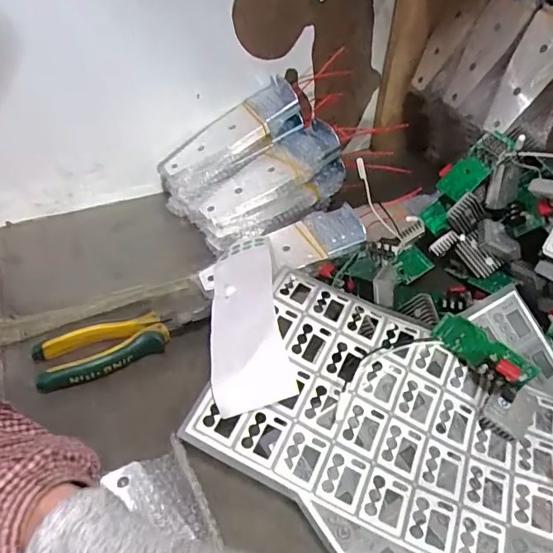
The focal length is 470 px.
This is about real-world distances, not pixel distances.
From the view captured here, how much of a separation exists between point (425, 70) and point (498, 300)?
1.136 feet

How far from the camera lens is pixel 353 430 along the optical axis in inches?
13.99

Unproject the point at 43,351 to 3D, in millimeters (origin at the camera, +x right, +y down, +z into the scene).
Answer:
(-200, 64, 402)

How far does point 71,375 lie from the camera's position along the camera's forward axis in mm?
385

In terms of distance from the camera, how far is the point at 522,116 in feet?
1.67

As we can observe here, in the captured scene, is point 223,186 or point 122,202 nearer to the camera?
point 223,186

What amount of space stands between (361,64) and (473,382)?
441 mm

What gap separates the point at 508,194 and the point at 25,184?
0.53 metres

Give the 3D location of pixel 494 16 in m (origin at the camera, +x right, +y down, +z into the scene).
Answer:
(0.251, -0.299, 0.540)

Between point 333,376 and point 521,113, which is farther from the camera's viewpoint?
point 521,113

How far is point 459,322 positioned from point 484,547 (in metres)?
0.16

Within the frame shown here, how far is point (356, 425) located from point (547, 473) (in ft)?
0.47

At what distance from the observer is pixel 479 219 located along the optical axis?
48.3 cm

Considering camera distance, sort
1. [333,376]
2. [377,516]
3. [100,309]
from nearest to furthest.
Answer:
1. [377,516]
2. [333,376]
3. [100,309]

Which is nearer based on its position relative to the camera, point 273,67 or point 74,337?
point 74,337

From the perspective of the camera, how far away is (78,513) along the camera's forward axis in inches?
8.58

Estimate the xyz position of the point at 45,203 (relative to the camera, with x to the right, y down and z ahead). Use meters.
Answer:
(-0.273, -0.086, 0.555)

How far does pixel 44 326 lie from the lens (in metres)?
0.44

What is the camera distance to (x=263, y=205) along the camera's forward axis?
0.52 meters

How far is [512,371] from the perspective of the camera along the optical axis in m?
0.36

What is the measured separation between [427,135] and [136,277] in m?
0.46

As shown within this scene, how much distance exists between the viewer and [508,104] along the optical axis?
519 mm

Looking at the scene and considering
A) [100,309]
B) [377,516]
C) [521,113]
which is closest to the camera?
[377,516]
